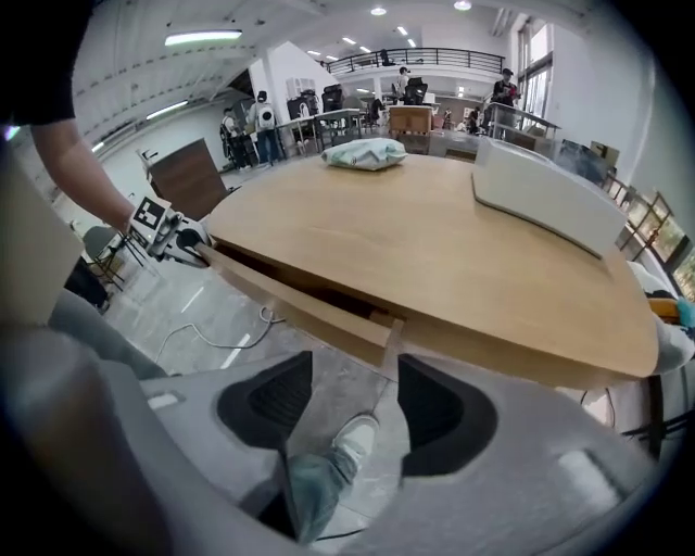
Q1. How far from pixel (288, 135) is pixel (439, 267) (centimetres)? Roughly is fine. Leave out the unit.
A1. 440

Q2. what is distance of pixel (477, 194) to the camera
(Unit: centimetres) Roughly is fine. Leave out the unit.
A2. 20

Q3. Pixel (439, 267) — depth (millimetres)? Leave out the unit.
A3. 127

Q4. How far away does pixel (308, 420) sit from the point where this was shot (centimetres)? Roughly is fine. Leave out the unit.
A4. 38

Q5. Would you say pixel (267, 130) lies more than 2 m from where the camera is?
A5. yes

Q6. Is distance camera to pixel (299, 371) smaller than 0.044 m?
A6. no

